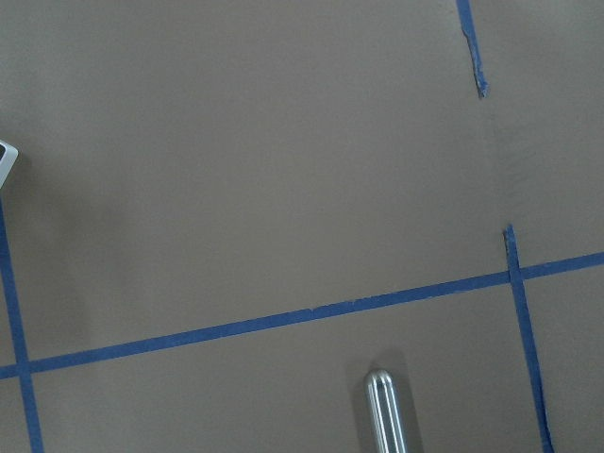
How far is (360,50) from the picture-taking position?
0.36 metres

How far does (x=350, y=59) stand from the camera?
14.10 inches

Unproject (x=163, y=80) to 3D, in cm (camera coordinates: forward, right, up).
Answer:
(35.7, -11.3, 12.1)

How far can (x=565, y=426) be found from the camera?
352 millimetres

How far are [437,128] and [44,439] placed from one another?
1.322 ft

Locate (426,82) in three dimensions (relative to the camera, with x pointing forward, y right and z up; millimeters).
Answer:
(358, 101, 120)

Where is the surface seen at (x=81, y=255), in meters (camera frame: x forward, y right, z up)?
(0.353, -0.178, -0.021)

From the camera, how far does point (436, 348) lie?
35.3cm

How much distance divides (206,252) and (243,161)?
7.9 cm

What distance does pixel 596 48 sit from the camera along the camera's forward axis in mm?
359

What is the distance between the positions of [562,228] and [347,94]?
8.10 inches

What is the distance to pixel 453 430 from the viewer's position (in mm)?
351

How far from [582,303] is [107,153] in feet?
1.32

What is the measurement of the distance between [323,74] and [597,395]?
0.34m

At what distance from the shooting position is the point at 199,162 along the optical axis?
356mm

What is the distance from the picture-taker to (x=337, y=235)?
355mm

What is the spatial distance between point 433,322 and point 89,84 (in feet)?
1.11

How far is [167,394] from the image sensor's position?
35.1 cm
